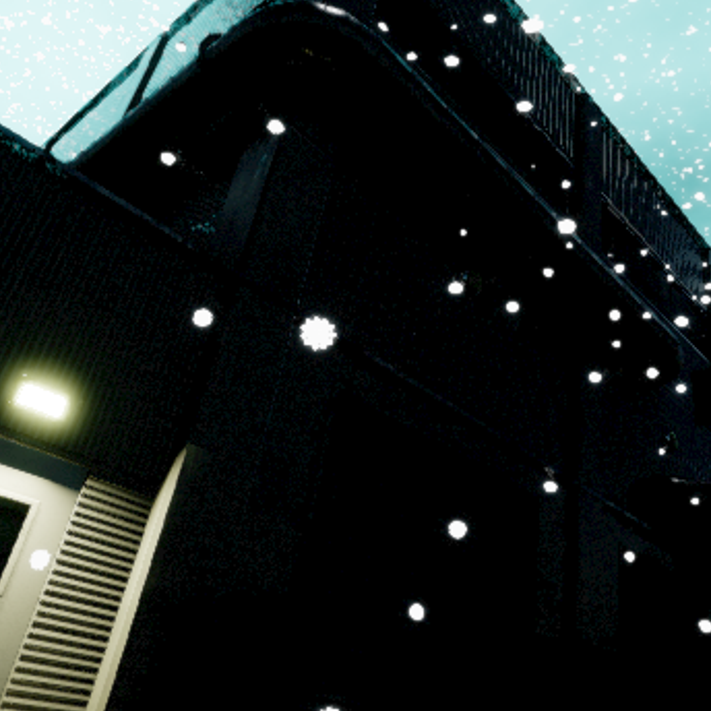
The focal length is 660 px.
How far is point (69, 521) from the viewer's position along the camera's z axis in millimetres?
6208

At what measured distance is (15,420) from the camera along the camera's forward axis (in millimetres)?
5912

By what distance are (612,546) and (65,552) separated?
425 inches

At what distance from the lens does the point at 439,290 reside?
10.9 m

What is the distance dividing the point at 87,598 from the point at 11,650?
690mm

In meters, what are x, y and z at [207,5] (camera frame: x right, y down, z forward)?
(-3.80, -9.06, 15.75)

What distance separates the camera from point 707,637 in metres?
16.8

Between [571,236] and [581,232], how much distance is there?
118 inches

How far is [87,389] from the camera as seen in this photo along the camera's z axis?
21.1 ft

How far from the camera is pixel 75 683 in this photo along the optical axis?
19.9ft

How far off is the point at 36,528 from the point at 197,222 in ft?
17.1

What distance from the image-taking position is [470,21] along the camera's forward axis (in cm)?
1322

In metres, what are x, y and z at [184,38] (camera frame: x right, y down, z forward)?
(-4.39, -8.21, 15.84)

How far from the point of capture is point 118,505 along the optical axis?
21.4 feet

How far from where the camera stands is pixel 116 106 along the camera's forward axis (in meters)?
17.9

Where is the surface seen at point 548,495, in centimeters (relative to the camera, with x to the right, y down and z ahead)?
(336, 232, 1226)
